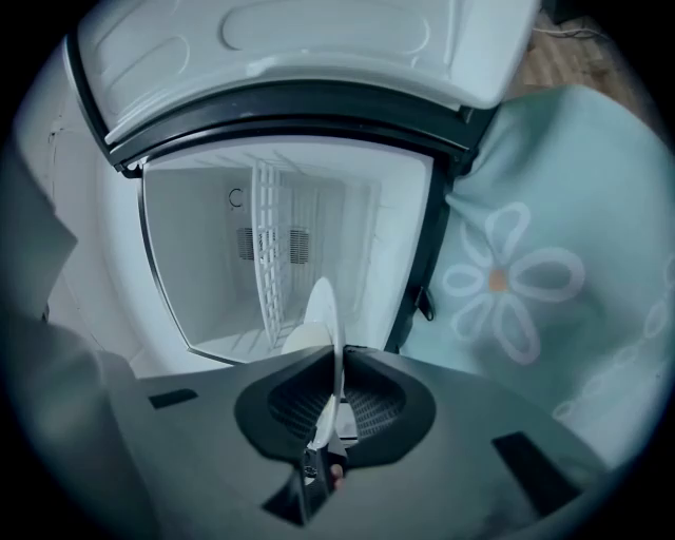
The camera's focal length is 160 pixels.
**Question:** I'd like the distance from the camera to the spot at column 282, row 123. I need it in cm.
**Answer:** About 11.0 centimeters from the camera.

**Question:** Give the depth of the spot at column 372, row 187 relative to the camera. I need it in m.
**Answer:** Somewhere near 0.311 meters.

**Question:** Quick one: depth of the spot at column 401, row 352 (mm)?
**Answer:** The spot at column 401, row 352 sits about 260 millimeters away.

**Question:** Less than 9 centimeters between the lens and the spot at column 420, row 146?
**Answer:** No.

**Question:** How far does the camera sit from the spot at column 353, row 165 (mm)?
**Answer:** About 196 millimeters.

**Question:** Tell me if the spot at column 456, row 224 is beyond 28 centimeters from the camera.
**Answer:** No.

